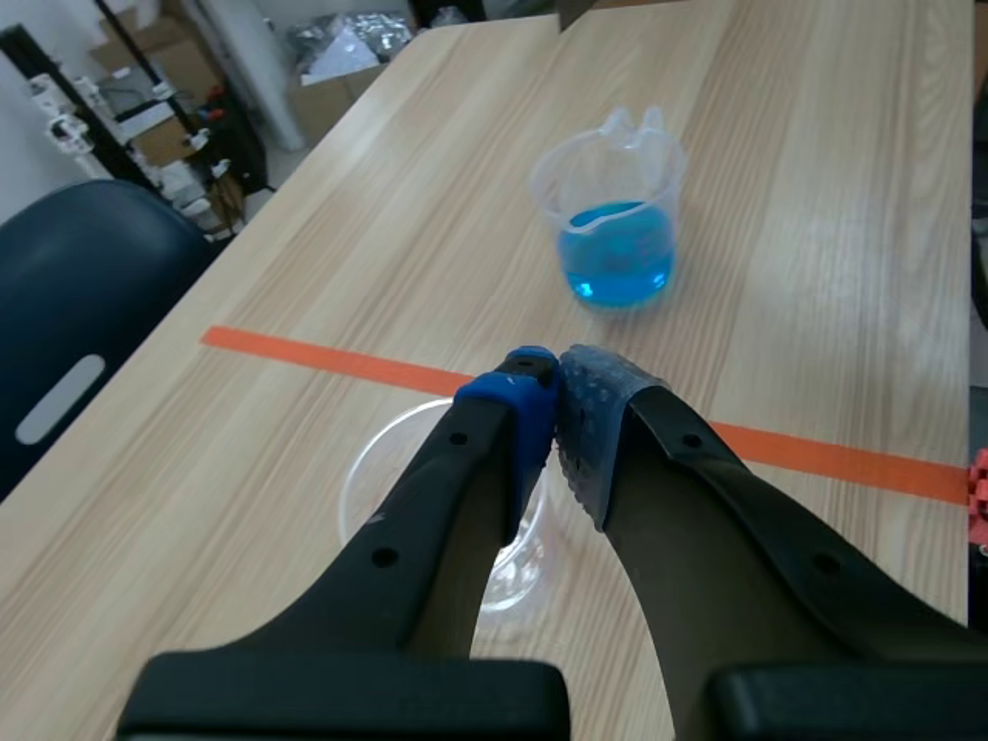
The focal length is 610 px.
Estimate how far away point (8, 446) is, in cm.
57.6
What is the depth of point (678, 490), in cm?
8.7
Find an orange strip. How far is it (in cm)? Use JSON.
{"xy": [928, 479], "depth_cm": 28.8}
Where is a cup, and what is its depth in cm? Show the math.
Pixel: (605, 189)
Opposite edges: (592, 132), (657, 296)
Span in the image = √((657 − 592)² + (296 − 132)²) = 176 px
Physical span ≈ 11.4 cm
Distance = focal length × physical span ÷ span in the image = 610 × 11.4 ÷ 176 = 39.5 cm
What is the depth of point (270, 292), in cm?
52.7
